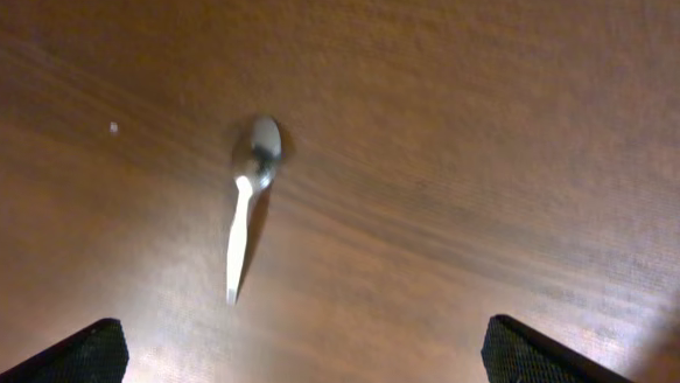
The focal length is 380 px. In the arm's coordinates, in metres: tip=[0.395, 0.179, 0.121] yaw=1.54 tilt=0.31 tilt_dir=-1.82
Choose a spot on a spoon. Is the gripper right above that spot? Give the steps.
Spoon: at (258, 157)
Where the gripper would land: (376, 181)
Error right in the picture ≈ -0.067 m
Error up in the picture ≈ 0.009 m
Picture right, in the arm's axes = (cos(yaw), sin(yaw)) = (cos(1.54), sin(1.54)) = (0.031, 1.000)
Picture up, in the arm's axes = (-sin(yaw), cos(yaw)) = (-1.000, 0.031)
Move = error right · picture right + error up · picture up = -0.067 · (0.031, 1.000) + 0.009 · (-1.000, 0.031) = (-0.011, -0.067) m
Target = tip + move = (0.395, 0.179) + (-0.011, -0.067) = (0.384, 0.112) m
Distance to move = √((-0.011)² + (-0.067)²) = 0.068 m
Lined up (within 0.02 m)? 0.068 ≥ 0.02, so no
